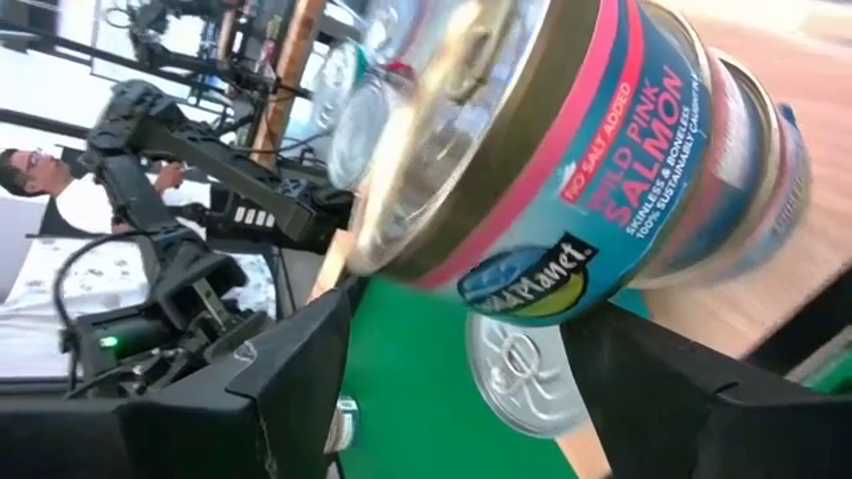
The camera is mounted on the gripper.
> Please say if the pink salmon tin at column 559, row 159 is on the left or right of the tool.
Right.
